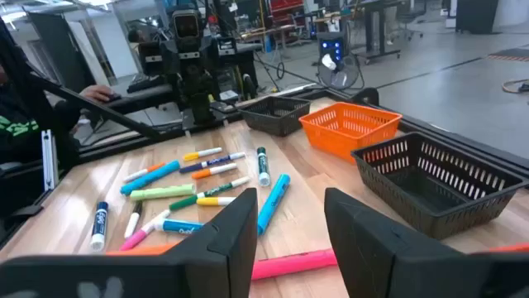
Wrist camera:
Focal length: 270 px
Estimate the left/right move needed to align the gripper with the green marker at <190, 201>. (in centimeters)
=> left 13.3 cm
How far should the hand move laterally to line up with the pink marker at <138, 236> (centimeters)?
=> left 19.2 cm
Forward distance along the gripper's axis, fingertips to the green marker at <190, 201> (centimeters)?
=> 28.1 cm
For the tool to point directly at the pink marker at <138, 236>, does it move up or down in the camera picture?
=> down
